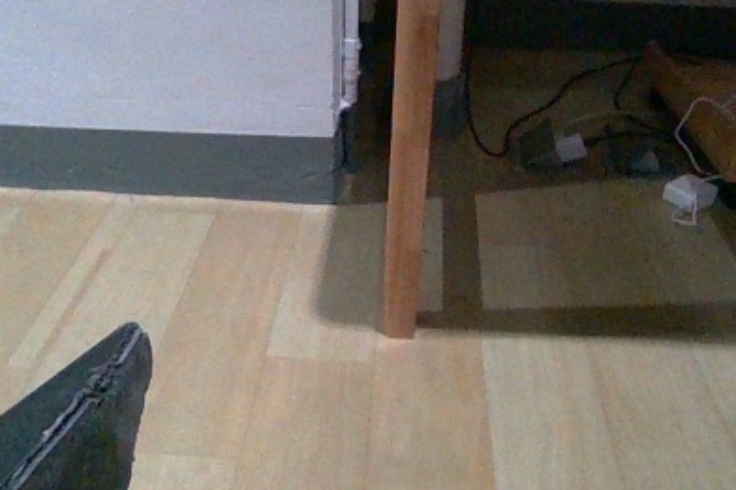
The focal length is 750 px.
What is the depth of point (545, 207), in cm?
111.4
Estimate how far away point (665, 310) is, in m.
0.923
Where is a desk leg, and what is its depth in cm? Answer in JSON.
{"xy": [404, 194], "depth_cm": 73.2}
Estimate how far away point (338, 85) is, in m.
0.962
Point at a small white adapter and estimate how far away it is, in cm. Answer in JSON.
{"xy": [688, 190], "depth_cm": 110.6}
